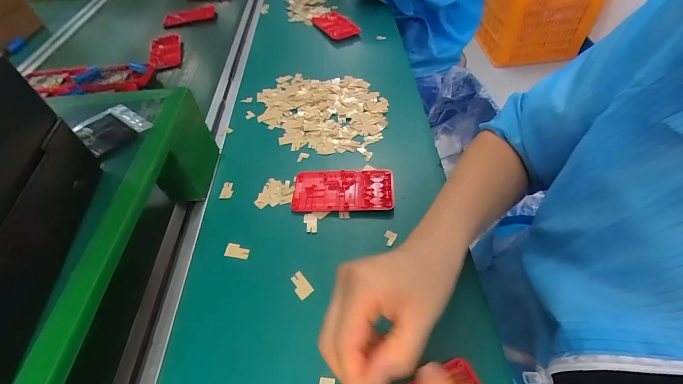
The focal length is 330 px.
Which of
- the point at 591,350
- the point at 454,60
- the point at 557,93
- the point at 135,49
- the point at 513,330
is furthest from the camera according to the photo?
the point at 135,49

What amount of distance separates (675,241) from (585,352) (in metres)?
0.082

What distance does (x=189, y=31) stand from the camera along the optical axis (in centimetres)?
80.4

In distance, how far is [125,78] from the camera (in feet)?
1.924

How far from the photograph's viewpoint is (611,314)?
0.198m

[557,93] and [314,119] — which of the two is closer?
[557,93]

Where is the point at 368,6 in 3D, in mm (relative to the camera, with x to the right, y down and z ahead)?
(63, -430, 758)

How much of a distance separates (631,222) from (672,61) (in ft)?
0.317

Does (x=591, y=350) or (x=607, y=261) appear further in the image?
(x=607, y=261)

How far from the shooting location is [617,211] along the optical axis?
0.221m

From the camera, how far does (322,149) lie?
0.458 meters

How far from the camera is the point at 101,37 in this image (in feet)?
3.503

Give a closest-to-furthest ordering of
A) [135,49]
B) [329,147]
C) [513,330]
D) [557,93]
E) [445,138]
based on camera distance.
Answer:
[557,93] → [513,330] → [329,147] → [445,138] → [135,49]

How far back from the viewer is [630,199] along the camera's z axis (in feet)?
0.708

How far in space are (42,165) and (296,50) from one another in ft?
2.236

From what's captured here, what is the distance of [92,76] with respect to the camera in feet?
1.984

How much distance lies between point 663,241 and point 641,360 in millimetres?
71

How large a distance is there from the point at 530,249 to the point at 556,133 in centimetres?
10.2

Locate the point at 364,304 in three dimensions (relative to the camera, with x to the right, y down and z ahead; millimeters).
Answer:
(14, 66, 191)

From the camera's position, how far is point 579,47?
1.550 metres

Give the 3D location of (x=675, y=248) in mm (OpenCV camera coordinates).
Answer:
(191, 32, 187)

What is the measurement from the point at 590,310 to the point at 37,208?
384mm

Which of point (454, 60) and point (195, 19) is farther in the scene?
point (454, 60)
